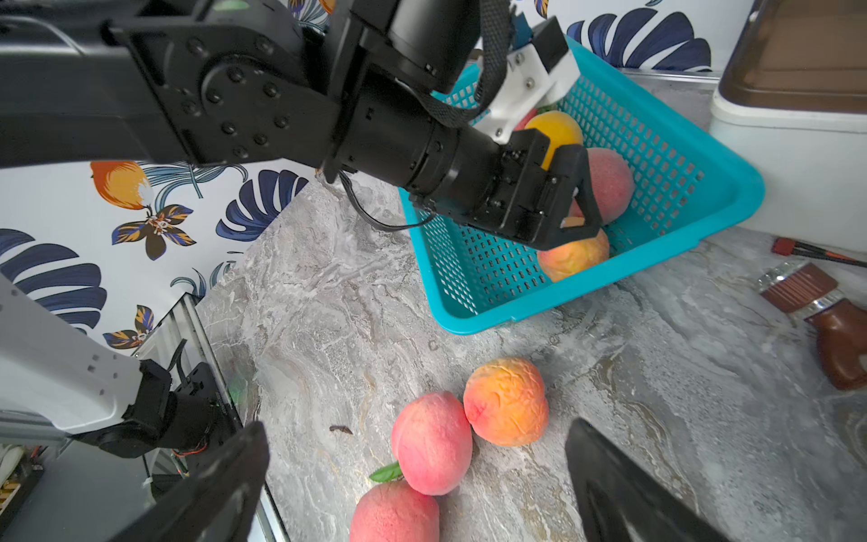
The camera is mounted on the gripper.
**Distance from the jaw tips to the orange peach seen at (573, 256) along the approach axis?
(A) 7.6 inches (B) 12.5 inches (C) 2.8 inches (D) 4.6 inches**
(A)

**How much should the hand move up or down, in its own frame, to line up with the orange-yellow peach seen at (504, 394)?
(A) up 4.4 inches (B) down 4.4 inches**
(B)

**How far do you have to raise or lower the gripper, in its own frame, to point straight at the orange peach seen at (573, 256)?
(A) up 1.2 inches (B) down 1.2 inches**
(B)

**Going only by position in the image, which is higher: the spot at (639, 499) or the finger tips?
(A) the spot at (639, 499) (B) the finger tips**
(B)

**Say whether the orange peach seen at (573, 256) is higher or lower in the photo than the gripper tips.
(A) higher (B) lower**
(A)

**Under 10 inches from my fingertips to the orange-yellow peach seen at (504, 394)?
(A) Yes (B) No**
(A)

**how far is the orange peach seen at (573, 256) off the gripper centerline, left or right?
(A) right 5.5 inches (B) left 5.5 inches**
(A)

